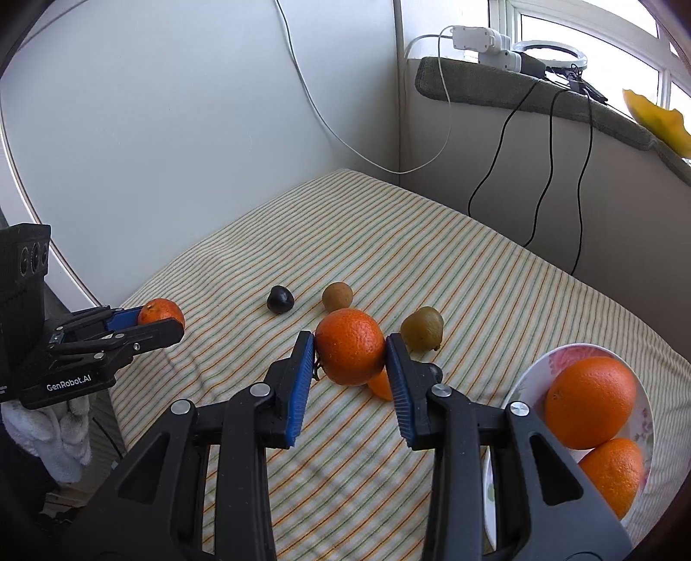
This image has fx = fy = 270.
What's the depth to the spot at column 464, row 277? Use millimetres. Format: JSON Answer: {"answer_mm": 241}
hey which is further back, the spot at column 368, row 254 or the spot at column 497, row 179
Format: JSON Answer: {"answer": "spot at column 497, row 179"}
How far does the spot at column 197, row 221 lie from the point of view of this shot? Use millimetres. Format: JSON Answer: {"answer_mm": 317}
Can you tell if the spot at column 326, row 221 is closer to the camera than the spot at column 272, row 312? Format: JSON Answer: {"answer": false}
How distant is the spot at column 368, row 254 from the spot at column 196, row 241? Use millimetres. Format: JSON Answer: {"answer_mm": 240}
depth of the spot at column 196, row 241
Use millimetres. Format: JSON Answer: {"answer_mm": 329}
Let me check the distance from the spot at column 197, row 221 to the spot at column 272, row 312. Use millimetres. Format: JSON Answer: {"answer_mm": 192}
